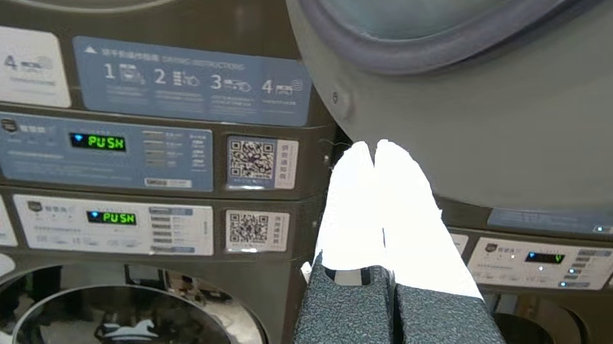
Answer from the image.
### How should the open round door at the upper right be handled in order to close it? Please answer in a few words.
Swing it gently shut by its rim.

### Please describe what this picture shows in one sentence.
A gripper with white fingertips and dark textured lower parts is positioned in front of stacked grey laundry machines with digital displays, QR codes and printed instructions, while a large round door hangs open at the upper right.

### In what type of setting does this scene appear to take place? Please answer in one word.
Laundromat

### The surface at [553, 332] is it farther from camera than the QR sticker seen at [260, 162]? Write 1 for yes and 0 for no.
1

